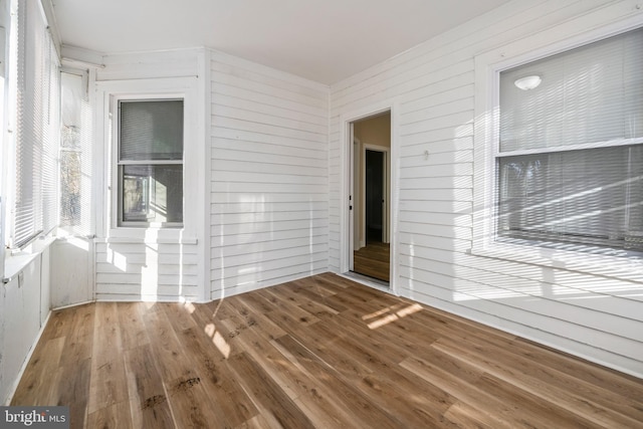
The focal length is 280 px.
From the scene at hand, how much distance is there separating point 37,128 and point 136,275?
64.7 inches

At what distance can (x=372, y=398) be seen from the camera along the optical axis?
1.62 m

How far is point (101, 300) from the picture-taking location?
3076 millimetres

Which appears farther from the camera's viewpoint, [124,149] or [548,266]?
[124,149]

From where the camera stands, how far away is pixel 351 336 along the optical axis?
2.33m

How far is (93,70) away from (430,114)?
11.9ft

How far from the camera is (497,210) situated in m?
2.48

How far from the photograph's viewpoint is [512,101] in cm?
237

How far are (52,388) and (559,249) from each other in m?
3.60

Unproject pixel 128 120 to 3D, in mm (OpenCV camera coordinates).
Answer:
(-2174, -1062, 3115)

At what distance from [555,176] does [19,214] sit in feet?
12.6

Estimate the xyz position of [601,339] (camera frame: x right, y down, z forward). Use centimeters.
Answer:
(196, 87, 194)

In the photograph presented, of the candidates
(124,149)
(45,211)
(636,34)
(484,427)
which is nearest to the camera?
(484,427)

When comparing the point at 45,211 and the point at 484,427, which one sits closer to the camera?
the point at 484,427

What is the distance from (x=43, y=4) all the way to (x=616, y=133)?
4.42 metres

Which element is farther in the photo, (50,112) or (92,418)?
(50,112)

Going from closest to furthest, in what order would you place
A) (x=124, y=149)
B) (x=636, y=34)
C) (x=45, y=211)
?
(x=636, y=34), (x=45, y=211), (x=124, y=149)

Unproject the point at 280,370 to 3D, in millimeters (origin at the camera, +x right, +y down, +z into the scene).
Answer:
(-276, 1057, 1882)

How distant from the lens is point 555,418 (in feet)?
4.86

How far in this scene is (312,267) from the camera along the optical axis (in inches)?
158

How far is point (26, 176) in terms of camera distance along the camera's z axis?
1926mm

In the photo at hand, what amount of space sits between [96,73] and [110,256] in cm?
200

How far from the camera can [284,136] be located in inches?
144
